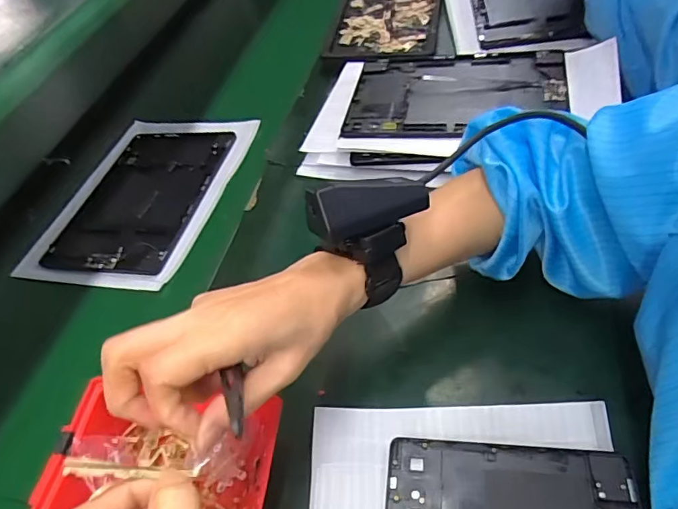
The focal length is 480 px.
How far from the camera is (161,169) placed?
24.55 inches

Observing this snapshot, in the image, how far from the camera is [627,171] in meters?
0.265

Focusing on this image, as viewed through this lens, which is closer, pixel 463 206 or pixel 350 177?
pixel 463 206

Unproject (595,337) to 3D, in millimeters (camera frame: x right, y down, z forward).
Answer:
(192, 62, 348)

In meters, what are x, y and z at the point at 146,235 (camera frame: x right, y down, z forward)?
(-0.214, -0.019, 0.542)

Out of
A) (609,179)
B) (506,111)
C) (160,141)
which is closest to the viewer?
(609,179)

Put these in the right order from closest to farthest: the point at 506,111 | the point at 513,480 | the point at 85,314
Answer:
the point at 513,480
the point at 506,111
the point at 85,314

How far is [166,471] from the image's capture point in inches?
8.53

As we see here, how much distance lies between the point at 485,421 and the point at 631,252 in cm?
14.6

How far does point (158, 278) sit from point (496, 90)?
1.387 feet

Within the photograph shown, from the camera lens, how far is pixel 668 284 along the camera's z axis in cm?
23.2

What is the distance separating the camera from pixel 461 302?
41.9 centimetres

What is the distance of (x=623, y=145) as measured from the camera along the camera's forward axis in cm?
27.1

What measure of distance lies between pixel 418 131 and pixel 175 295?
306 mm

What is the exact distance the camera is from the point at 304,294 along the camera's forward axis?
261 millimetres

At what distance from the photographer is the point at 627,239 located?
27.1 centimetres

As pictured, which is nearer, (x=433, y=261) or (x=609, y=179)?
(x=609, y=179)

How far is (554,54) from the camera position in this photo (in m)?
0.568

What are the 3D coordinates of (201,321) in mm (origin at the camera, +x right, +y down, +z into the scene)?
(-67, 33, 233)

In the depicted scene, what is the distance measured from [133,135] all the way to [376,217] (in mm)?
524

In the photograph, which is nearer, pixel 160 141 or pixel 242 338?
pixel 242 338

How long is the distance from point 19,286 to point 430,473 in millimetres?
484

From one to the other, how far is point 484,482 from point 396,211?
18.8cm
